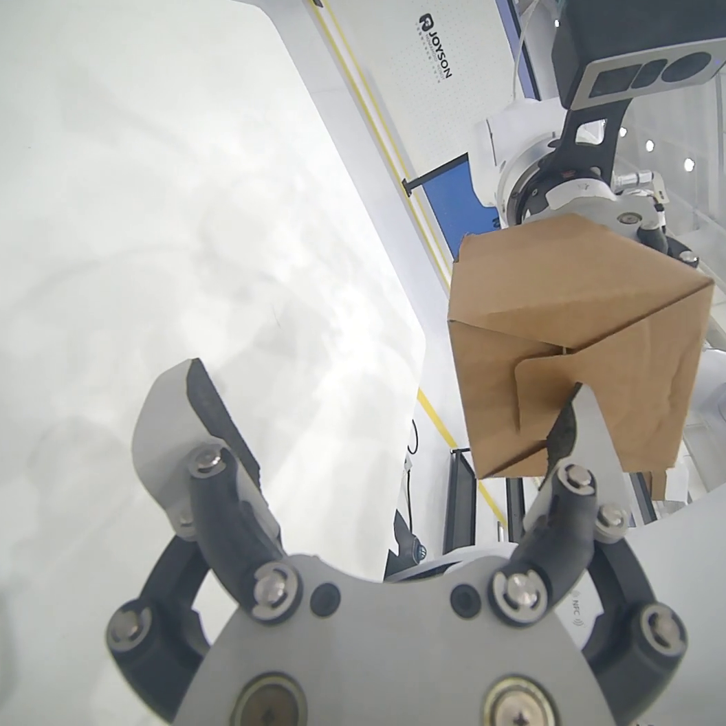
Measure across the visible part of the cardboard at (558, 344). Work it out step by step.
Physical size ≈ 8.3 cm
Endpoints: (452, 349), (703, 339)
Size in the image = √((703 − 452)² + (349 − 339)²) = 251 px
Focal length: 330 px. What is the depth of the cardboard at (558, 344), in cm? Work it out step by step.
Depth = focal length × physical size ÷ size in the image = 330 × 8.3 ÷ 251 = 10.9 cm
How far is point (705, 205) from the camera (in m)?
4.39
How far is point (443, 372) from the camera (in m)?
2.58
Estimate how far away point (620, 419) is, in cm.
12.6
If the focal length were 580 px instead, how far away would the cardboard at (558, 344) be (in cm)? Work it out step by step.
Depth = focal length × physical size ÷ size in the image = 580 × 8.3 ÷ 251 = 19.2 cm
